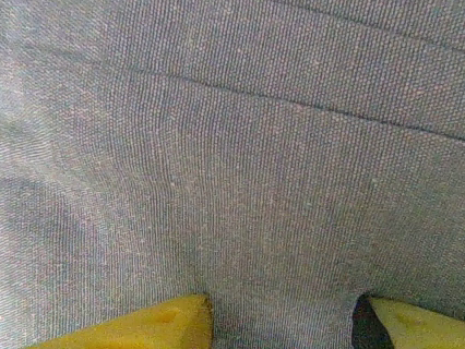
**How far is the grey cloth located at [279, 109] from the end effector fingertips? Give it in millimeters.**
About 47 mm

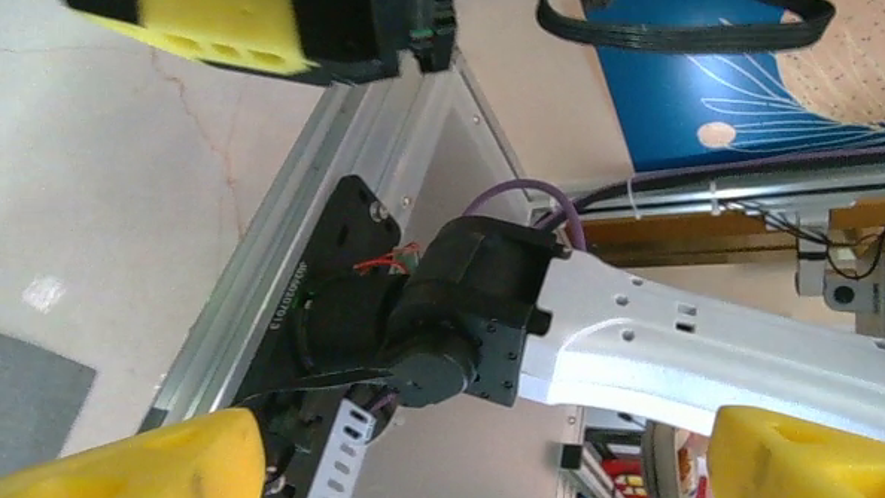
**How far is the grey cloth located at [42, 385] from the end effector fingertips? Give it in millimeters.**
About 211 mm

